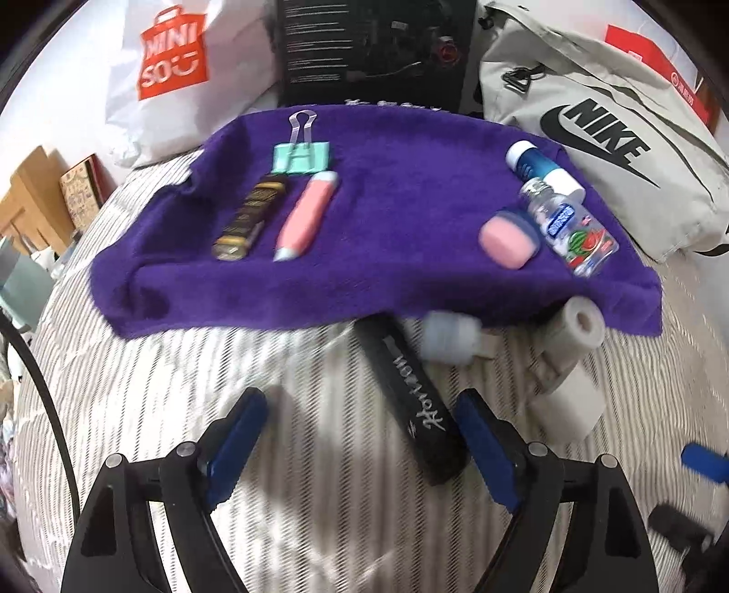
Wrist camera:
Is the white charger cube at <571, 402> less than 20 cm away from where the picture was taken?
yes
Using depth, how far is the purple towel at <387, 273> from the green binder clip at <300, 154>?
approx. 0.147 m
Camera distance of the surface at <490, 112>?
approx. 0.244 m
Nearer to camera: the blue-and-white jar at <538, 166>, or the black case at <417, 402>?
the black case
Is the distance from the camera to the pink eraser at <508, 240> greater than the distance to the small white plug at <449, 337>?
yes
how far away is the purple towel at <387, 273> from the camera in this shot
approx. 0.106 m
